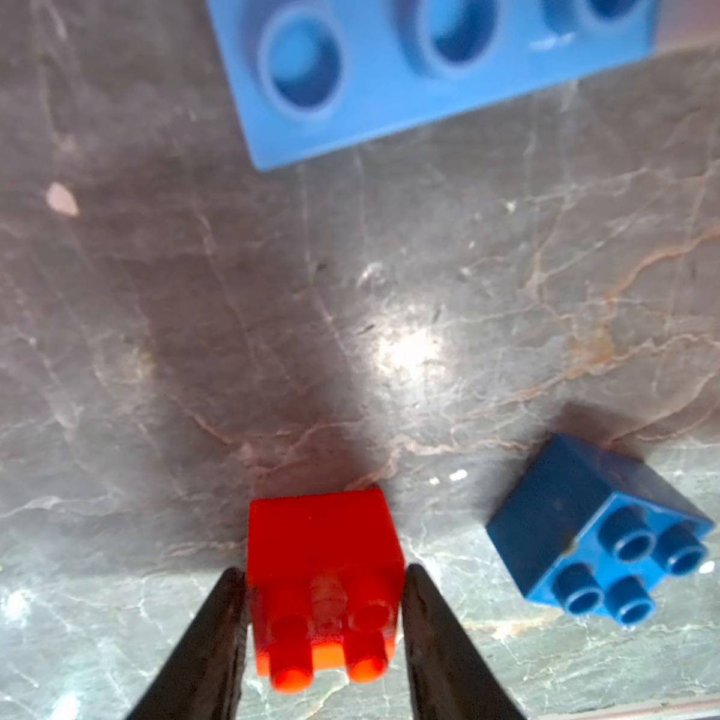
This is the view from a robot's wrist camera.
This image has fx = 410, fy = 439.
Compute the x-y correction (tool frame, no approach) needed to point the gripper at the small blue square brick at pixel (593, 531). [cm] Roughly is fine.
6 centimeters to the right and 2 centimeters up
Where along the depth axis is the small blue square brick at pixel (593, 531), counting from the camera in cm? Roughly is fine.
Around 8 centimeters
